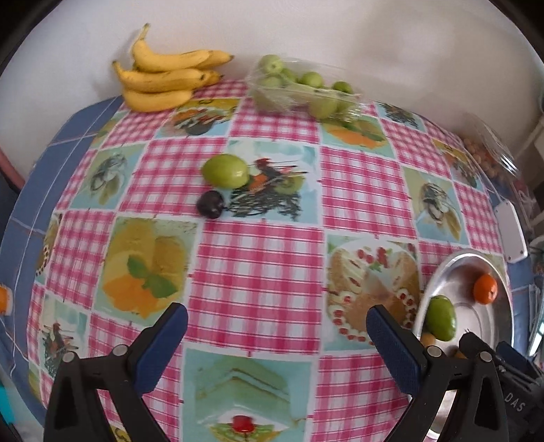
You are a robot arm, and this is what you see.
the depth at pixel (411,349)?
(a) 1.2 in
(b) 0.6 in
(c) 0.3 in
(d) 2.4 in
(d) 2.4 in
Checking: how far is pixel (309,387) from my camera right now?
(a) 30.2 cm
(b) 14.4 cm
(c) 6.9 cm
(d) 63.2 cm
(b) 14.4 cm
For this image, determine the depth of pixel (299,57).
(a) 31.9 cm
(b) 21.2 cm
(a) 31.9 cm
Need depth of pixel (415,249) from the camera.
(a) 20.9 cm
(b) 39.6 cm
(a) 20.9 cm
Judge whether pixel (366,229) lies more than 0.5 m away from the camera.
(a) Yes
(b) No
(b) No
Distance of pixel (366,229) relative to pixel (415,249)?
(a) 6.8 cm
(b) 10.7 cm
(a) 6.8 cm
